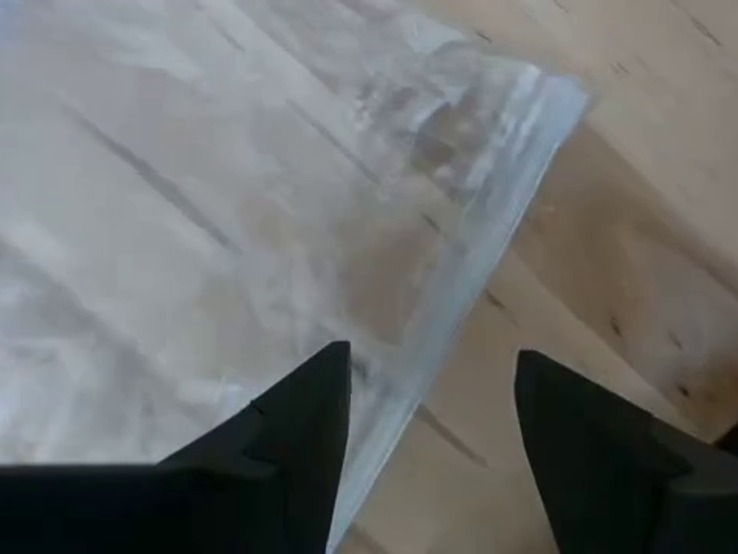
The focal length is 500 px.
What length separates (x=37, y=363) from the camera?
0.494ft

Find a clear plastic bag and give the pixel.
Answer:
[203,200]

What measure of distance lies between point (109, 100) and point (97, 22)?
19 millimetres

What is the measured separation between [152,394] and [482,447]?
0.098 metres

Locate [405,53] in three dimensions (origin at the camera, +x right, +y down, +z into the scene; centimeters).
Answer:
(0.9, -5.5, 12.2)

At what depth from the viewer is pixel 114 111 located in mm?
132

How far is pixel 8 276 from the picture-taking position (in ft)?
0.477

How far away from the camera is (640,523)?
0.202 ft

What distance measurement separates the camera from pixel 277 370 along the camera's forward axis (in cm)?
14.3

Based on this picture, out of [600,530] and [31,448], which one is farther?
[31,448]

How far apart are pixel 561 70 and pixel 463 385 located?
8.6cm

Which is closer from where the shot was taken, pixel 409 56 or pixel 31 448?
pixel 409 56

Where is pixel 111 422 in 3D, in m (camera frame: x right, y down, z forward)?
(-0.077, 0.044, 0.152)

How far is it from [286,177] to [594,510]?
0.101 meters

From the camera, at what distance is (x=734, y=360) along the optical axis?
0.425 feet

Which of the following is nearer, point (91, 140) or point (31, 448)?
point (91, 140)

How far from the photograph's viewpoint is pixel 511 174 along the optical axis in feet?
0.410

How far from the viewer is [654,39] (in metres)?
0.116
